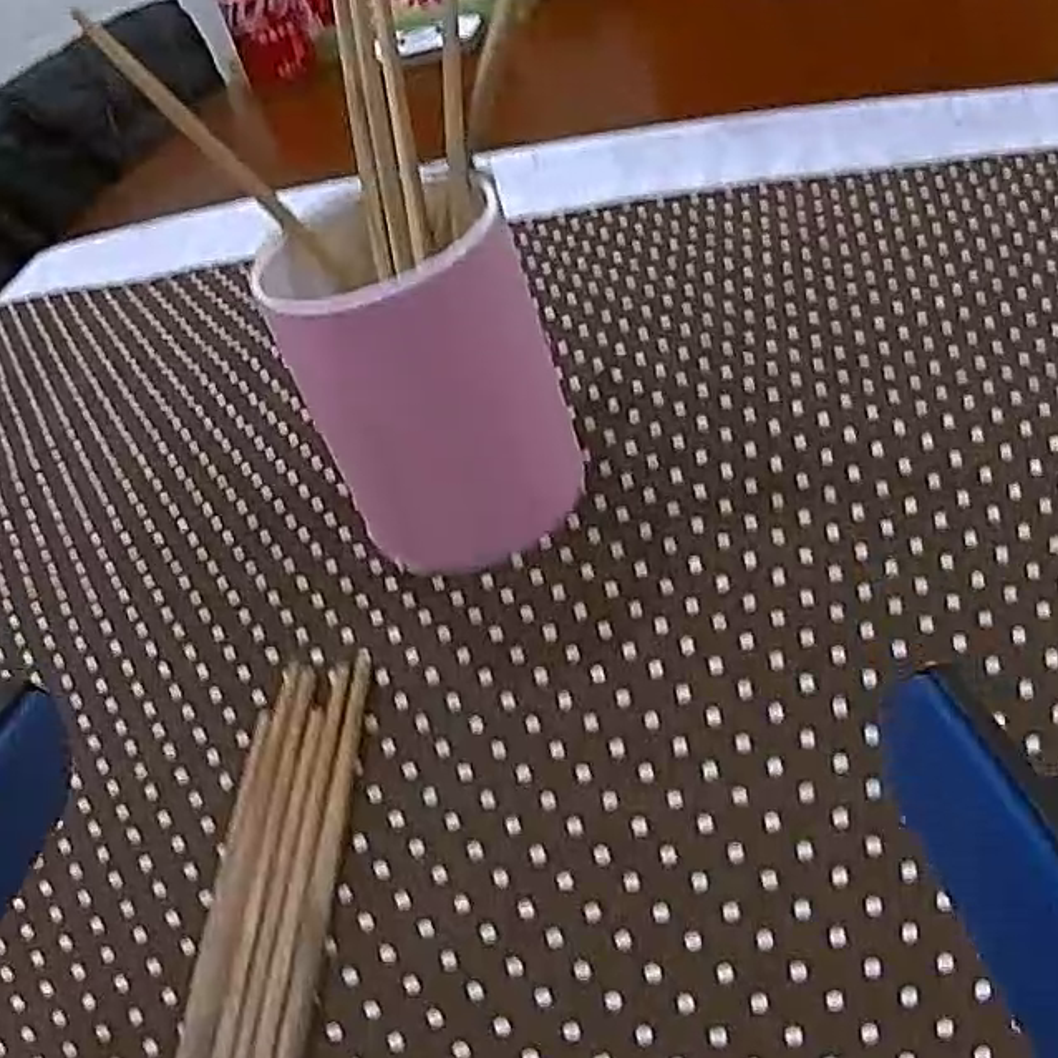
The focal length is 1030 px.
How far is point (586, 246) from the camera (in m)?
0.480
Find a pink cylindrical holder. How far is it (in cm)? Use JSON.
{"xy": [433, 392], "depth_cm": 29.8}
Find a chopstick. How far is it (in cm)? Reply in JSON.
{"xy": [304, 241], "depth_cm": 32.8}
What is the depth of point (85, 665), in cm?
35.1
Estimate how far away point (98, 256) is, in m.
0.660
